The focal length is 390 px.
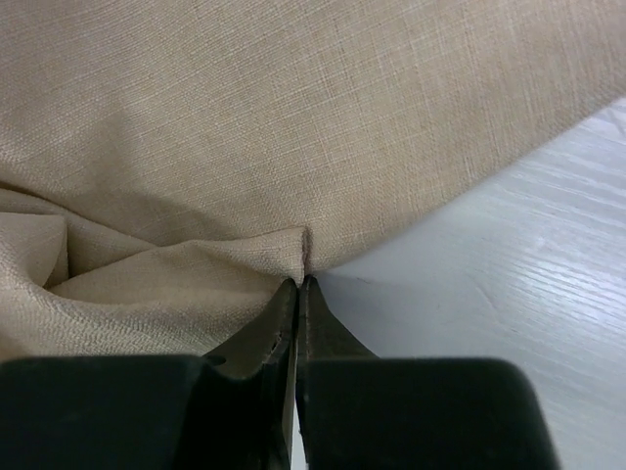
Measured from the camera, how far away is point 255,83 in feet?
0.429

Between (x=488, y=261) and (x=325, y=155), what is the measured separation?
65 millimetres

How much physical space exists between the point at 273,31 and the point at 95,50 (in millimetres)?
75

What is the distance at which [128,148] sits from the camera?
0.500 ft

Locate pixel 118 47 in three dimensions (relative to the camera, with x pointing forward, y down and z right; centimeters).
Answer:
(14.3, -7.1, -7.3)

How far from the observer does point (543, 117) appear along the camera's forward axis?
11.0 cm

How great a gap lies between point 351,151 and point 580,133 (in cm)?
6.7

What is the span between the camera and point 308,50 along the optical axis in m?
0.122

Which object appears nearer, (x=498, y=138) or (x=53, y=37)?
(x=498, y=138)

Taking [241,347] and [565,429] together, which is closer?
[241,347]

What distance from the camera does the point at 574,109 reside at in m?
0.107

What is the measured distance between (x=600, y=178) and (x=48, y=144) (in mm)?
199

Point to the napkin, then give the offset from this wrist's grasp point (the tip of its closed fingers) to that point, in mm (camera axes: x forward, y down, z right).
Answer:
(293, 117), offset (-18, -60, -2)

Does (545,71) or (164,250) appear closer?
(545,71)

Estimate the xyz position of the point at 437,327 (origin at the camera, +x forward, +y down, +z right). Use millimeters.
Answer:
(139, 32, 44)

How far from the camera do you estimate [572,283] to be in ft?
0.394

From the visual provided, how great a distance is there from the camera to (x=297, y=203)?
143 mm

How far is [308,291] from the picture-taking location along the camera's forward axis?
0.127 m
